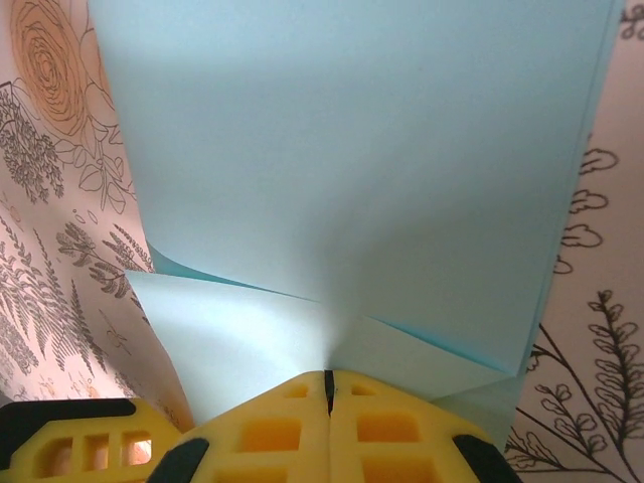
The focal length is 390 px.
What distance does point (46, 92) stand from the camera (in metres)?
0.120

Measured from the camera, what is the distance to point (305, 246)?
0.276 feet

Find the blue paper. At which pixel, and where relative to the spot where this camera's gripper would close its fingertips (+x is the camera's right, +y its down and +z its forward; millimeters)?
(352, 151), offset (4, -51, -24)

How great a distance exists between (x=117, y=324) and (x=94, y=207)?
0.051 m

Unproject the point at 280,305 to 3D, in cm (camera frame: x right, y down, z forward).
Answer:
(-1.1, 1.6, 9.5)

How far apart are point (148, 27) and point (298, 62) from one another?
40mm

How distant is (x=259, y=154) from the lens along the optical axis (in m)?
0.082

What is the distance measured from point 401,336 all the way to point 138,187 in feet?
0.268

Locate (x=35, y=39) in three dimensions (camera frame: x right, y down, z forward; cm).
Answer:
(-8.4, -5.8, 11.3)

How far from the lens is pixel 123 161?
0.362 feet

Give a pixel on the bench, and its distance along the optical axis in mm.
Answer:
(60,201), 143 mm

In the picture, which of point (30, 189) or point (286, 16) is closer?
point (286, 16)

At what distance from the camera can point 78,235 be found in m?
0.145

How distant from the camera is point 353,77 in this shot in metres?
0.064

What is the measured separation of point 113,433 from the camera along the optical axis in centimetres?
12.9

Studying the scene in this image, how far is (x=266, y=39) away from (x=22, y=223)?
16.4 cm

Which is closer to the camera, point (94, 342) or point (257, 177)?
point (257, 177)

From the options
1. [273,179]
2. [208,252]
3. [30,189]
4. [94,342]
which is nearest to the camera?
[273,179]

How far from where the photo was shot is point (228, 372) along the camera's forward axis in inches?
4.73
